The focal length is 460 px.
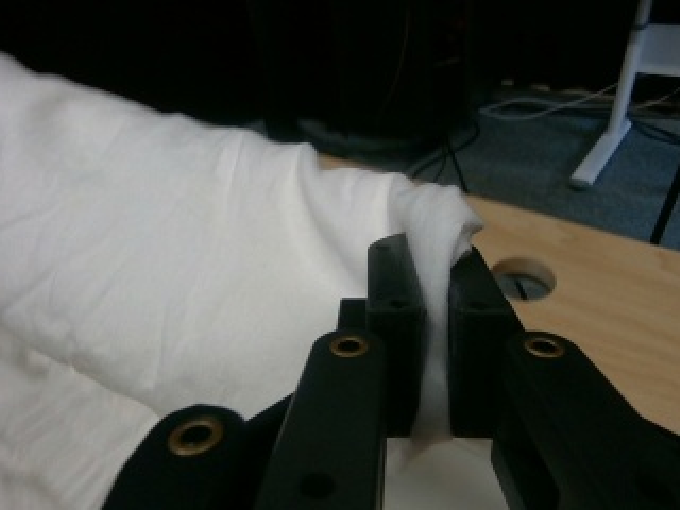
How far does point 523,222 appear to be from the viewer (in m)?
0.402

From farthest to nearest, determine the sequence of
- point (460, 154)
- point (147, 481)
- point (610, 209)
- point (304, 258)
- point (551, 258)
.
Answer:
point (460, 154) → point (610, 209) → point (551, 258) → point (304, 258) → point (147, 481)

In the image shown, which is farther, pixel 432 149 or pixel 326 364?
pixel 432 149

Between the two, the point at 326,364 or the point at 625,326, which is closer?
the point at 326,364

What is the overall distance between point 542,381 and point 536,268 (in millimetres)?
326

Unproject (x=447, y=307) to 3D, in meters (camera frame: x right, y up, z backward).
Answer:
(0.021, -0.010, -0.089)

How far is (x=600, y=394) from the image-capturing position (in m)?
0.059

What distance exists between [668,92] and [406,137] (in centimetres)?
103.8

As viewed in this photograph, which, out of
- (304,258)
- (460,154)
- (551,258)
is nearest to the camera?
(304,258)

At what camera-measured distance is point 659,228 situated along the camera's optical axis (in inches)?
42.72

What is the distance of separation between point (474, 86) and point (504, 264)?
5.466 ft

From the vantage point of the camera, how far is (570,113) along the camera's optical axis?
73.10 inches

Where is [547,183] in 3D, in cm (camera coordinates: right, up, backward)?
(69.2, 23.8, -149.1)

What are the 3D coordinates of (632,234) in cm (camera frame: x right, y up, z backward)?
(82.1, 5.7, -123.5)

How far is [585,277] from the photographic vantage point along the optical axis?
13.34 inches

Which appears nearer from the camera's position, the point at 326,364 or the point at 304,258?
the point at 326,364

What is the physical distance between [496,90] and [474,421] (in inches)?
89.38

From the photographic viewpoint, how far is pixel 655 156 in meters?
1.516

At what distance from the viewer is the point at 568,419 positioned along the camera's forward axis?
0.054 m

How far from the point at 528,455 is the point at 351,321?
37 millimetres

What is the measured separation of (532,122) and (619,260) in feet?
5.593

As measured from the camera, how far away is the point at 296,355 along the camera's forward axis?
129 millimetres

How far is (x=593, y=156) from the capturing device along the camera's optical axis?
1513mm
